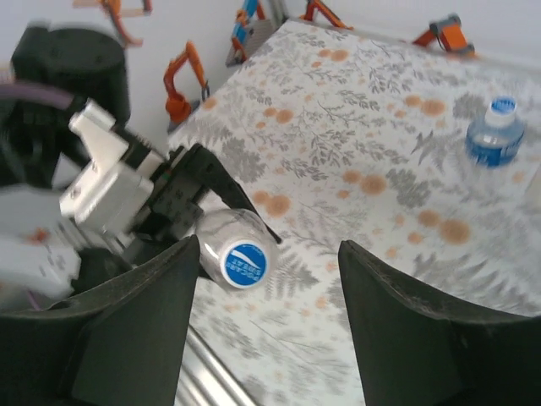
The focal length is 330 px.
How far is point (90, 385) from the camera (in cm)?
6.5
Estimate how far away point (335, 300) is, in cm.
50.0
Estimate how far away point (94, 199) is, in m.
0.182
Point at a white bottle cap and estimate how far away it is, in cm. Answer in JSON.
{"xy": [500, 116], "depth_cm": 39.3}
